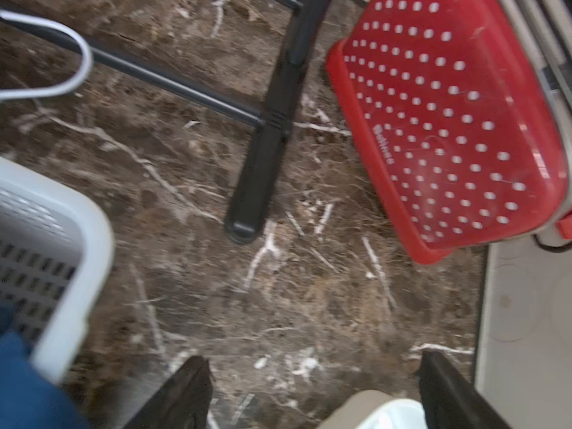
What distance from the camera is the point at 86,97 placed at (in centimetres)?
30.4

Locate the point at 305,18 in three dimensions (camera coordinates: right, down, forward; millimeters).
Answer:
(19, -169, 265)

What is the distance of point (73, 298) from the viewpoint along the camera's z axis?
0.182m

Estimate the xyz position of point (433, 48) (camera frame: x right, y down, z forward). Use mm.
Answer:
(120, -126, 224)

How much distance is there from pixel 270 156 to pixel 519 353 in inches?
15.57

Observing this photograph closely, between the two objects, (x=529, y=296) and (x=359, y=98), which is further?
(x=529, y=296)

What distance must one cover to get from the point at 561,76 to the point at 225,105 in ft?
0.927

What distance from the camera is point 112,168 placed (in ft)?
0.978

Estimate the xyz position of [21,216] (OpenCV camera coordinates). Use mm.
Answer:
(-189, 0, 236)

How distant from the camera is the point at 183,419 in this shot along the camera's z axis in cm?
8.3

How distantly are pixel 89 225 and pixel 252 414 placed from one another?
21.5 cm

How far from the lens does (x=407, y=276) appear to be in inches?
13.92

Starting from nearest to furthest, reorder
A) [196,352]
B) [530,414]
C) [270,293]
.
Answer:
[196,352], [270,293], [530,414]

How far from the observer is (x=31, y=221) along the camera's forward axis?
0.240 meters

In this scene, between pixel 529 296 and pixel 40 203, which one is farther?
pixel 529 296

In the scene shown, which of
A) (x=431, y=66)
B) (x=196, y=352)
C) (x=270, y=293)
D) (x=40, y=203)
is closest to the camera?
(x=40, y=203)

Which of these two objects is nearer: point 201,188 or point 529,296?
point 201,188

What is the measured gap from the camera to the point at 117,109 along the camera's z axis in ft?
1.011

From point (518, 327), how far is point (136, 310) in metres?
0.459

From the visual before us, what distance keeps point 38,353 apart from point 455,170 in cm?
30.8

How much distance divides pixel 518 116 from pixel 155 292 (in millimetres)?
324

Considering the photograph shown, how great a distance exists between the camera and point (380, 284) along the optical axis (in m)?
0.343

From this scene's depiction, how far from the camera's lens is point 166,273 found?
293mm
